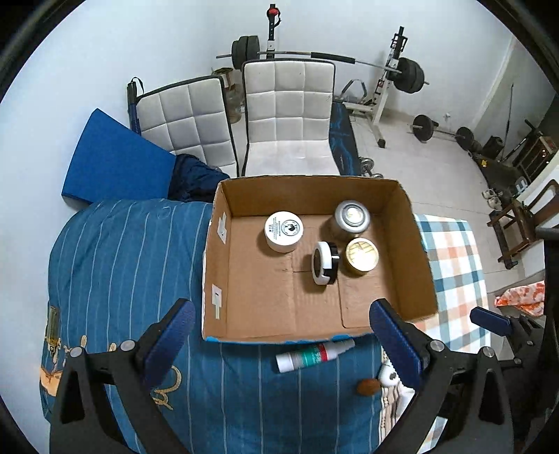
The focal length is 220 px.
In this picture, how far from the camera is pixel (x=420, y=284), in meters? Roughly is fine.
Maybe 0.29 meters.

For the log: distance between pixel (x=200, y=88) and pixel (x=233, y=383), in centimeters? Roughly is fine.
Straight line: 87 centimeters.

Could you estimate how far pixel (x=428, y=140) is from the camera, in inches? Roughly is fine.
Maybe 64 inches.

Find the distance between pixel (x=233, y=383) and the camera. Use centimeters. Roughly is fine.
About 29 centimeters.

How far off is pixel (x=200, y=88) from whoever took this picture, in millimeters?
Maybe 611 millimeters.

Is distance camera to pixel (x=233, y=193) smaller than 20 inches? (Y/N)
Y.

